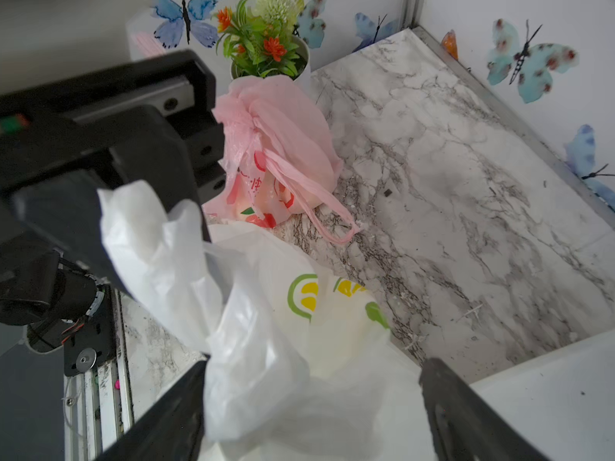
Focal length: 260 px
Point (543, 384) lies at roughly 29.9 cm from the camera.
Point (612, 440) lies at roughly 27.3 cm from the camera.
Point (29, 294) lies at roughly 30.2 cm from the camera.
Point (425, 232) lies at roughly 38.8 cm from the camera.
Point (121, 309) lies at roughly 41.3 cm from the camera.
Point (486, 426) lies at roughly 6.4 cm from the camera.
